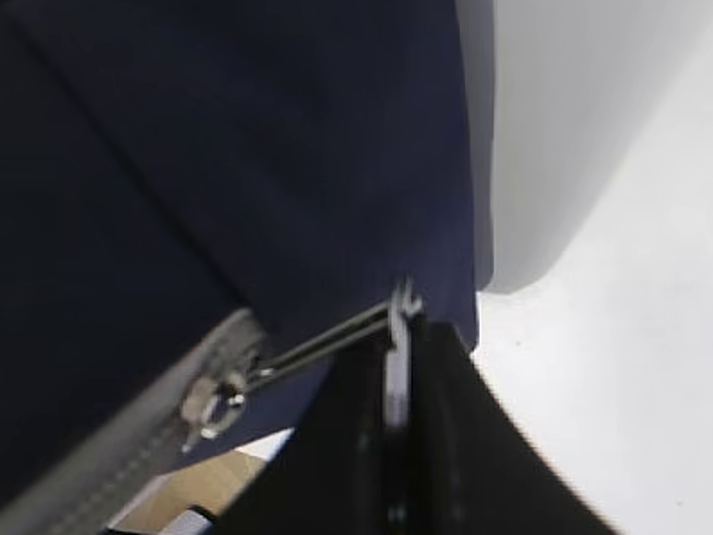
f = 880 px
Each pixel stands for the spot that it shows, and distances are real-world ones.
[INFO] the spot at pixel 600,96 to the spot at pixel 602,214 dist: 29 mm
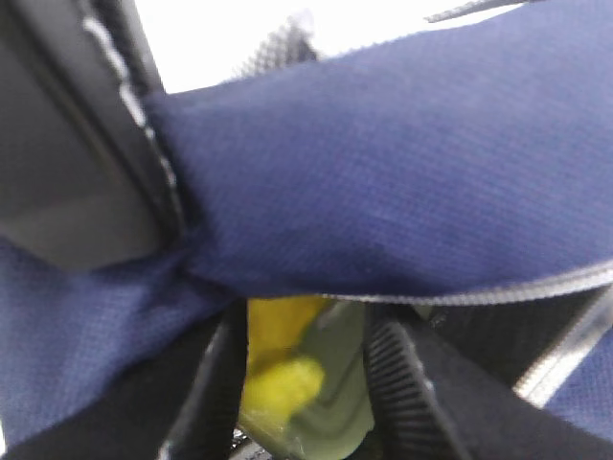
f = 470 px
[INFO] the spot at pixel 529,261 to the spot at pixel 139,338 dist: 67 mm
